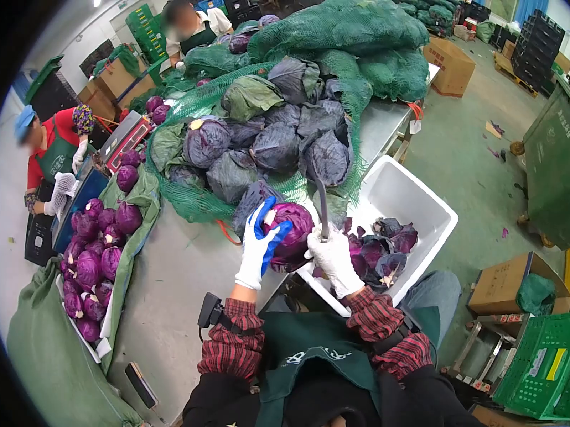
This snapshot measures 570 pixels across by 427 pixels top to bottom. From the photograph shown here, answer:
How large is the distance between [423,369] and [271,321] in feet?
1.341

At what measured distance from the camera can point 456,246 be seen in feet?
3.707

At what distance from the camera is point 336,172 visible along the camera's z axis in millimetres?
487

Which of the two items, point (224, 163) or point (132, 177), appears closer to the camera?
point (224, 163)

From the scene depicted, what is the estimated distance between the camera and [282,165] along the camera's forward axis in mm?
571

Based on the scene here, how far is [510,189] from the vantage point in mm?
1152

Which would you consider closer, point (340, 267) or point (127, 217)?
point (340, 267)

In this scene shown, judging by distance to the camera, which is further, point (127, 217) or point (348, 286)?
point (127, 217)

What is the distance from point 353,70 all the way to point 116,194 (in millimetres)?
1070

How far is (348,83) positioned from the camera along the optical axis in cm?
52.8

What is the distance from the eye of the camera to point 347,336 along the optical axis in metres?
0.512

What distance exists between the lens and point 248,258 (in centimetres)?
40.3

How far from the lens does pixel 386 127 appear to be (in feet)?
2.033

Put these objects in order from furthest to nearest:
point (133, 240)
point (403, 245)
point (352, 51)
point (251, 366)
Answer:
point (403, 245), point (133, 240), point (352, 51), point (251, 366)

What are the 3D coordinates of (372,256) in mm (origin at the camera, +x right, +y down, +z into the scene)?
(368, 182, 858)

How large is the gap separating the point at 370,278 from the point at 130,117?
4.795 feet

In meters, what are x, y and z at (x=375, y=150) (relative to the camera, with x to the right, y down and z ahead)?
(0.261, -0.191, 0.587)

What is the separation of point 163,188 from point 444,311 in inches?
32.14

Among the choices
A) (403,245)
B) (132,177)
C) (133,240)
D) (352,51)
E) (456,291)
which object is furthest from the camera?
(403,245)

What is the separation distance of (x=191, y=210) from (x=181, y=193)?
0.059 m

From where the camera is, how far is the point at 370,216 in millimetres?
1025

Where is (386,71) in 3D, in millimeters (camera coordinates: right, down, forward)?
(315, -485, 557)

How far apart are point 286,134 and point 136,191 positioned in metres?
0.669
